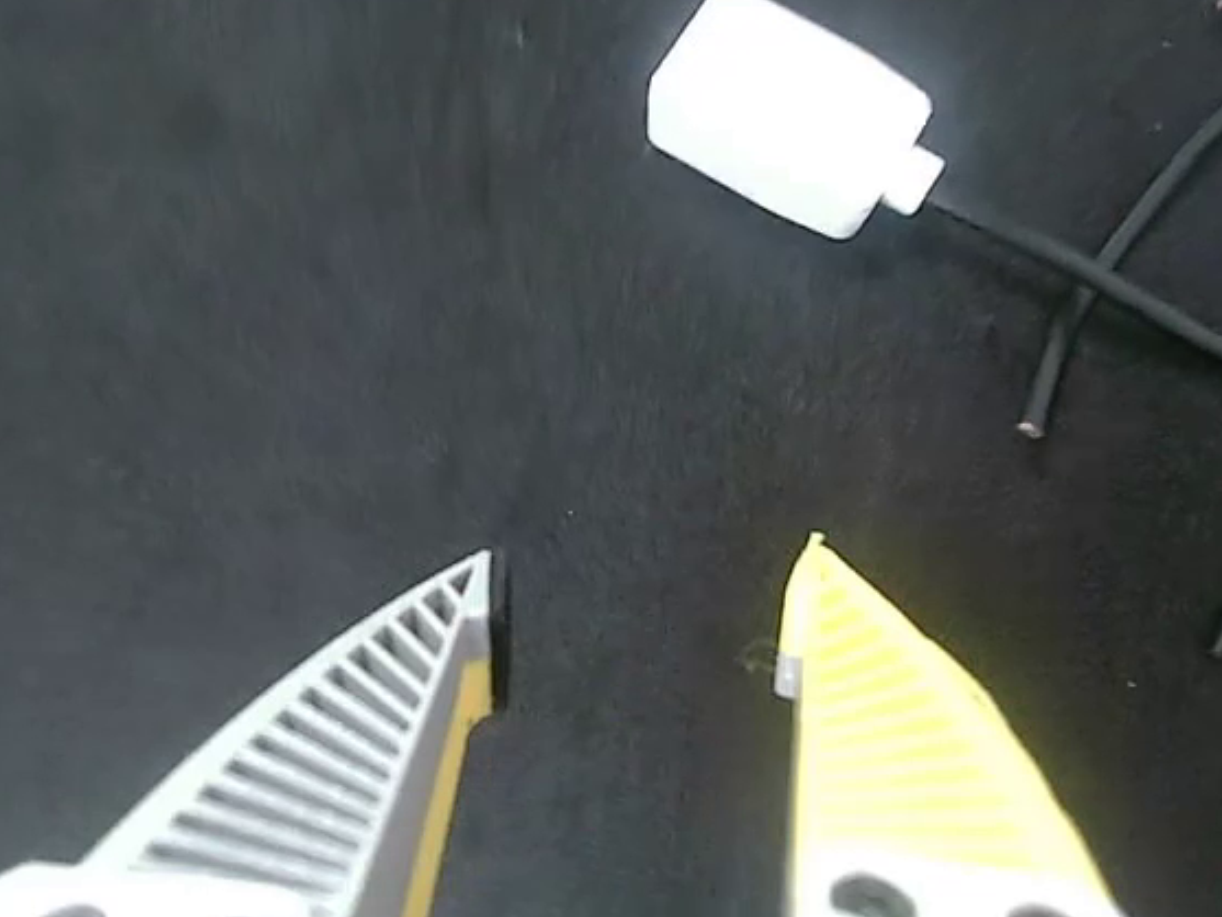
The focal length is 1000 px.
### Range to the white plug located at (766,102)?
The camera is separated from the white plug located at (766,102) by 18.8 cm.

